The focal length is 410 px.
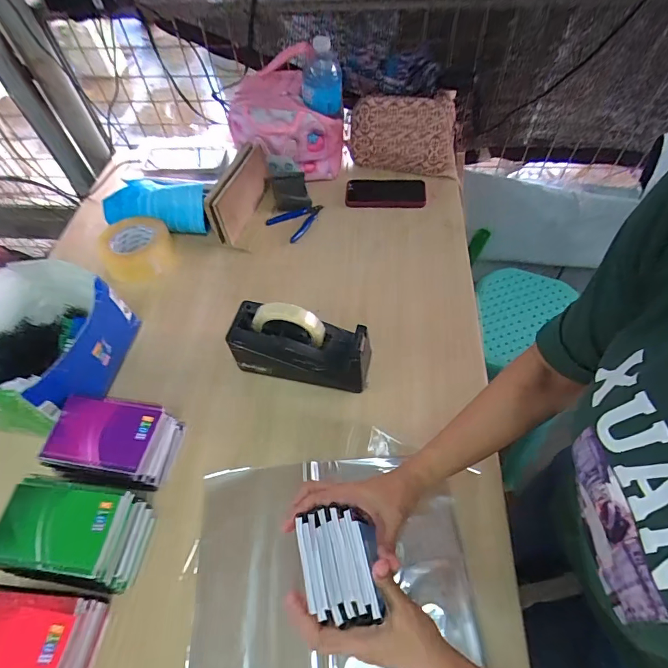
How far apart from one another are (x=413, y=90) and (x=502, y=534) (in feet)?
2.839

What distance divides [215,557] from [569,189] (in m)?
1.239

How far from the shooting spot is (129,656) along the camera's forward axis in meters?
0.477

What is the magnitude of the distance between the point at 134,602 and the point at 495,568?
44.9 centimetres

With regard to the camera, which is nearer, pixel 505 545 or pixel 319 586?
pixel 319 586

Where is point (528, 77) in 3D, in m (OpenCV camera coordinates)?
(0.462, -0.608, 0.969)

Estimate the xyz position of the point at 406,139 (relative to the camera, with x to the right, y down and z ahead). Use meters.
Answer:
(0.169, -0.450, 0.947)

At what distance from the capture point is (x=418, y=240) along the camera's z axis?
2.922 ft

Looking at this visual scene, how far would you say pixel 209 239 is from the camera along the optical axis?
874 mm

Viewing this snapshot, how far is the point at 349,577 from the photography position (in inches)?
15.45

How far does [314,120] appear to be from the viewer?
2.834 feet

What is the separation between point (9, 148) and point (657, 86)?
166.8 cm

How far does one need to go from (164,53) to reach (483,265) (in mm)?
1036

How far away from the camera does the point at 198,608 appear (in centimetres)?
50.5

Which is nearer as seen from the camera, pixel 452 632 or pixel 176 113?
pixel 452 632

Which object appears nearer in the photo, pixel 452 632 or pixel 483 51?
pixel 452 632

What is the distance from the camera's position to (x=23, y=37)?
33.75 inches

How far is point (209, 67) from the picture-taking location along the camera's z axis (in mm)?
977

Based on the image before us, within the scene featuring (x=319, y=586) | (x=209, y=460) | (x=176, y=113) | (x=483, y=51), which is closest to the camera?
(x=319, y=586)

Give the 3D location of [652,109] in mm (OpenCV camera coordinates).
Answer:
(788, -555, 1011)

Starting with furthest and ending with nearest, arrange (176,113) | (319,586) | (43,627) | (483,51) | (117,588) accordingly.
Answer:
(176,113)
(483,51)
(117,588)
(43,627)
(319,586)

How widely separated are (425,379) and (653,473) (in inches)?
18.80

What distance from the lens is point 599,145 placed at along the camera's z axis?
1.108 m
